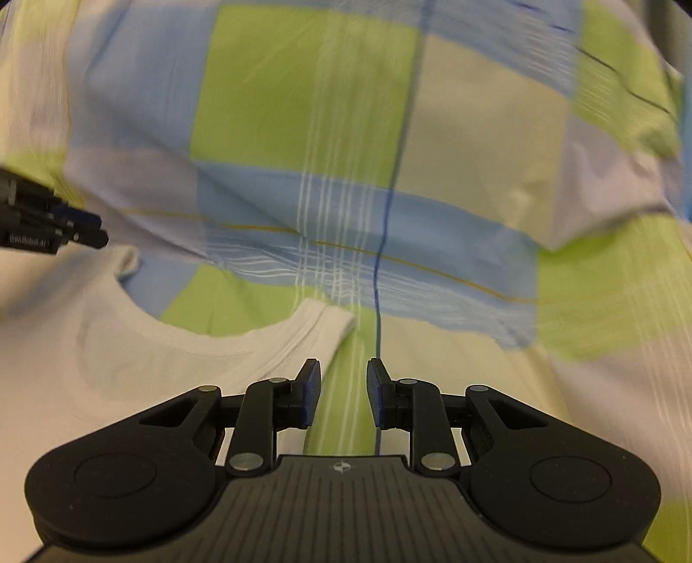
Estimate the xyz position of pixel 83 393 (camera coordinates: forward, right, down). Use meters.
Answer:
(0.145, -0.163, 0.061)

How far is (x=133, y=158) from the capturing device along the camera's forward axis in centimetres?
22.8

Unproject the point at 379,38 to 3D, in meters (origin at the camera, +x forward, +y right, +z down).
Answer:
(0.191, 0.027, -0.199)

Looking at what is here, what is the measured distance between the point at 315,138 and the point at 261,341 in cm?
16.2

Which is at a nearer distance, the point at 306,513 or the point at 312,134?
the point at 306,513

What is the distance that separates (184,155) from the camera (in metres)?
0.232

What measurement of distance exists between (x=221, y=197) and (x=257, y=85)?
0.101 metres

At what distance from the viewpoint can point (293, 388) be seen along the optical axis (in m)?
0.100

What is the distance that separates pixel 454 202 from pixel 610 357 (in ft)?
0.613

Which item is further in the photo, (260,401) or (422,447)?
(260,401)

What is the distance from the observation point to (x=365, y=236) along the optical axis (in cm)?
28.3

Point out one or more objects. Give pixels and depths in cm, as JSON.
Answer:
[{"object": "sheet", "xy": [312, 103], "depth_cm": 22.1}]

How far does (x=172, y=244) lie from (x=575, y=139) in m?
0.392

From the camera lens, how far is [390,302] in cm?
25.8

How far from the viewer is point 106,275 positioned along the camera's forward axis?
228 millimetres

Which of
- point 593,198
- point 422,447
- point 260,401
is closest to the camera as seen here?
point 422,447

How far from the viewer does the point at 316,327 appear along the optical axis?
22.0 cm

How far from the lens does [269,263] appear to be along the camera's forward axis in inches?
10.63
